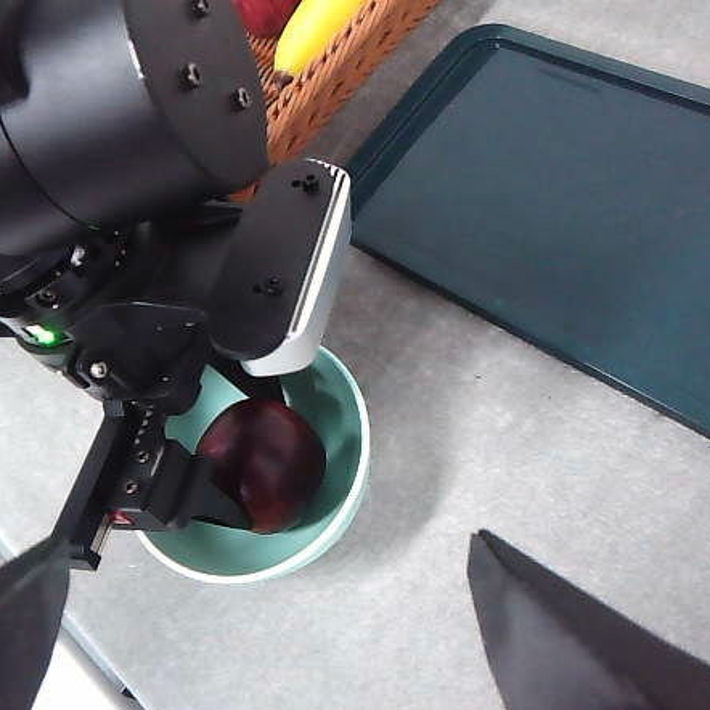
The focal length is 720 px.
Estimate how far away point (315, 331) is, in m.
0.190
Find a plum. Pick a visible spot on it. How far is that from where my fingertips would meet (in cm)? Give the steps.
Where the fingertips would meet: at (274, 557), depth ~ 12.3 cm
Plum: at (264, 465), depth ~ 29.3 cm
Ahead = object depth - fingertip depth = 29.3 - 12.3 = 17.0 cm
Right of the fingertips ~ -0.3 cm
Down from the fingertips ~ 0.4 cm
Distance = sqrt(ahead**2 + right**2 + down**2) = sqrt(17.0**2 + (-0.3)**2 + 0.4**2) = 17.0 cm
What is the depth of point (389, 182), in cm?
42.0
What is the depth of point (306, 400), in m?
0.343
